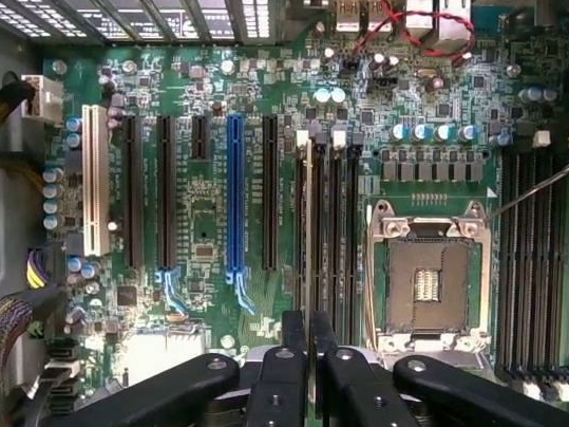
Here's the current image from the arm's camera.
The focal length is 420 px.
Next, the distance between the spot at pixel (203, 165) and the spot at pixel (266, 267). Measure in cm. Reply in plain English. From the spot at pixel (203, 165) to the spot at pixel (266, 267) it is 7.1 cm.
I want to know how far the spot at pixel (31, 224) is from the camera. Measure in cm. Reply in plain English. The camera sees the spot at pixel (31, 224) at a depth of 23.7 cm.
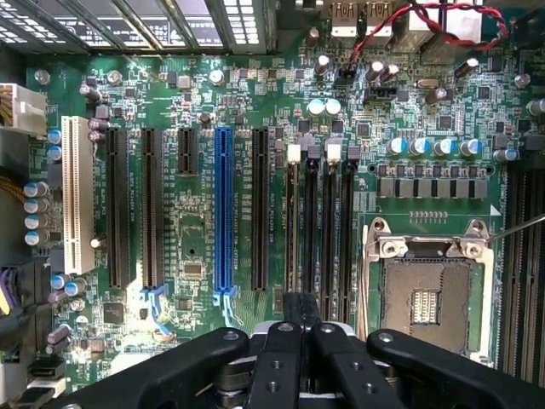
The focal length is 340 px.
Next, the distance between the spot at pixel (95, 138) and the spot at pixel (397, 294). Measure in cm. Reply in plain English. From the spot at pixel (95, 138) to the spot at pixel (397, 294) it is 18.9 cm.
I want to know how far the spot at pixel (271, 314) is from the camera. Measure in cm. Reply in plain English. The camera sees the spot at pixel (271, 314) at a depth of 19.5 cm.
